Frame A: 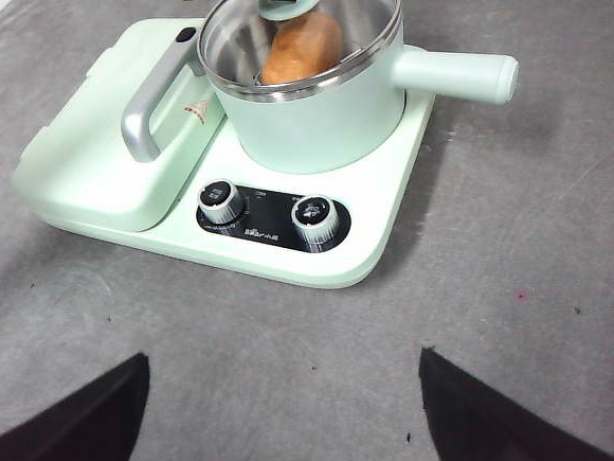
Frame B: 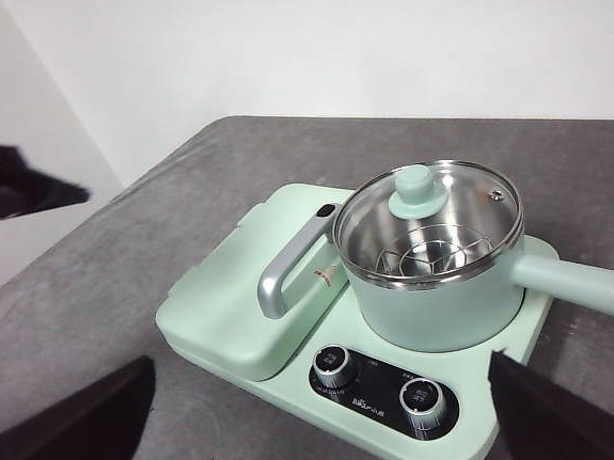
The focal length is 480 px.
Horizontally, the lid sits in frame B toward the right.
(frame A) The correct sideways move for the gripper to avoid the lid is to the right.
